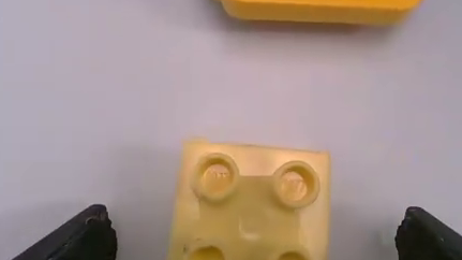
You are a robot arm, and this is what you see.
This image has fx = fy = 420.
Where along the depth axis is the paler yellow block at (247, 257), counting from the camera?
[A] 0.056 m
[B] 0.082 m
B
